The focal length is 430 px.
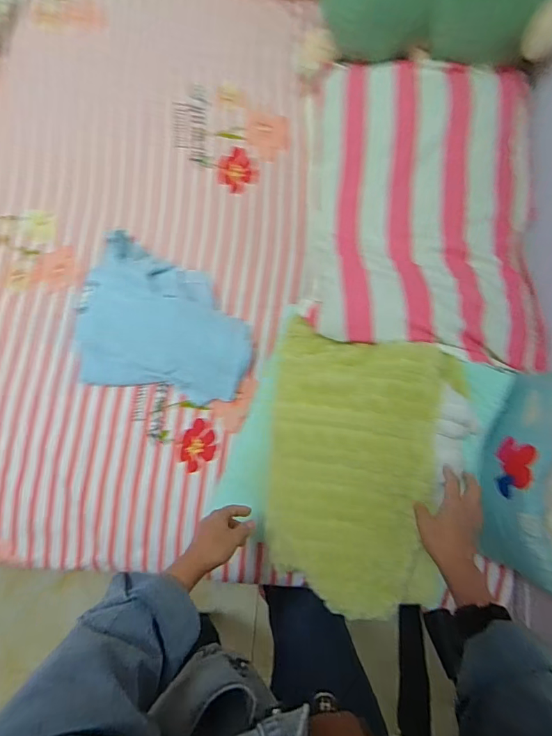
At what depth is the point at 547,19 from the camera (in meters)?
0.794

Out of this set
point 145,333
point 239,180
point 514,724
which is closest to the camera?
point 514,724

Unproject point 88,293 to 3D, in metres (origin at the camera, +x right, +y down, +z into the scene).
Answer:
(-0.375, -0.150, 0.885)

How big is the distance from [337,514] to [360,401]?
17.9cm

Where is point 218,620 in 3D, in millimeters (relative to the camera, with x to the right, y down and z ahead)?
(-163, 727, 1264)

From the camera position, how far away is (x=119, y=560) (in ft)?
2.795

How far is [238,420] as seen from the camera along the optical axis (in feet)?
2.873

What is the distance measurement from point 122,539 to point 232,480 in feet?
0.786

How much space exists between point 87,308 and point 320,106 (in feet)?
2.160

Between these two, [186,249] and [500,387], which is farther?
[186,249]

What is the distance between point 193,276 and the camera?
3.033ft

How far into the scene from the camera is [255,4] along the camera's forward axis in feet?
3.371

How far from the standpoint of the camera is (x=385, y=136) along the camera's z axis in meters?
0.877

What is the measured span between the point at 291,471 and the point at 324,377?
166mm

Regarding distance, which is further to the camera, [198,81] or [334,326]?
[198,81]

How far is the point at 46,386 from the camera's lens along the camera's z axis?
2.933 feet

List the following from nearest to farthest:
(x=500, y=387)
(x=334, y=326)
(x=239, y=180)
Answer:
(x=500, y=387) < (x=334, y=326) < (x=239, y=180)

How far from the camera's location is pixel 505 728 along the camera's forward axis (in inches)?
15.75

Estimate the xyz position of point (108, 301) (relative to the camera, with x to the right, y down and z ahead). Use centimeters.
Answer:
(-33.3, -13.2, 88.0)

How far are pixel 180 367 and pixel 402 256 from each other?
488 mm

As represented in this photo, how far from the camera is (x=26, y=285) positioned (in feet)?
3.086

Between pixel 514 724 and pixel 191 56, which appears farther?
pixel 191 56

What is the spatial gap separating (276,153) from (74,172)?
0.450 meters
